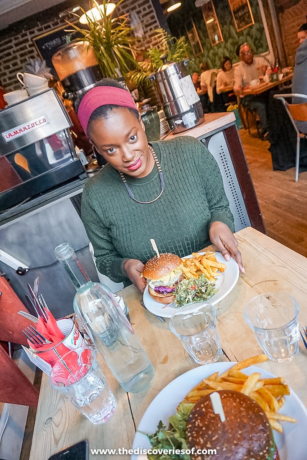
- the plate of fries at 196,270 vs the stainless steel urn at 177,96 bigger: stainless steel urn
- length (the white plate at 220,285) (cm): 24.6
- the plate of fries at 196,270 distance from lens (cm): 106.1
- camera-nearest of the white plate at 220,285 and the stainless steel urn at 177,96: white plate
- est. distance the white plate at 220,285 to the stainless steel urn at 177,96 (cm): 113.4
